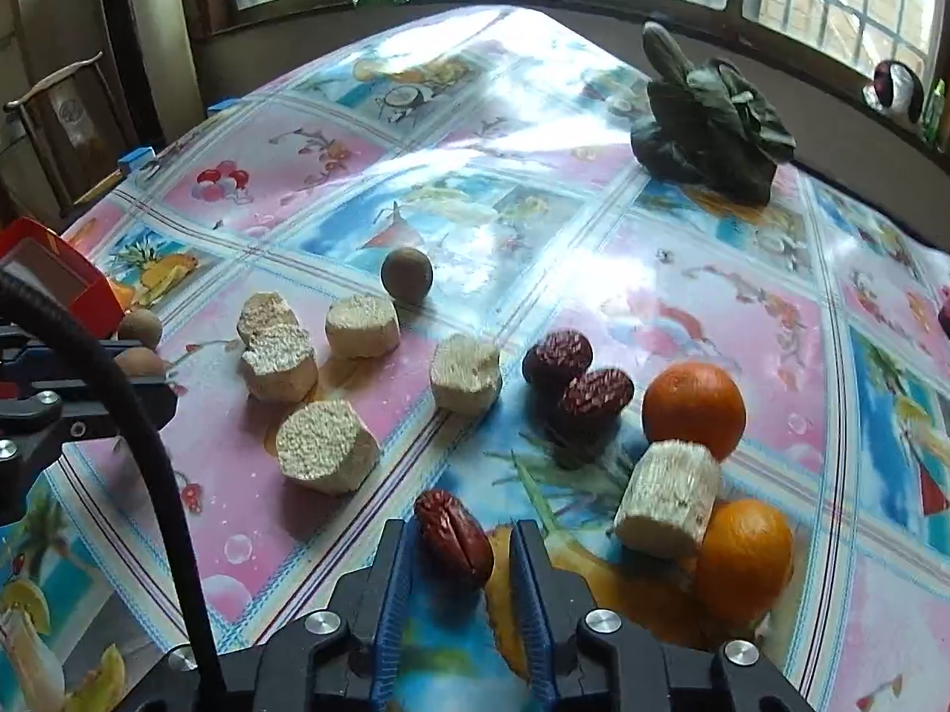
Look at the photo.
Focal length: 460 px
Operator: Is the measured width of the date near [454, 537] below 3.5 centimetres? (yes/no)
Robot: Yes
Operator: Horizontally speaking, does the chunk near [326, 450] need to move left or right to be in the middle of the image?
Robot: Right
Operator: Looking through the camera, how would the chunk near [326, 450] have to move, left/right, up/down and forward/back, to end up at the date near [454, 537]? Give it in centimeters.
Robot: Right by 3.7 centimetres, down by 2.2 centimetres and back by 1.2 centimetres
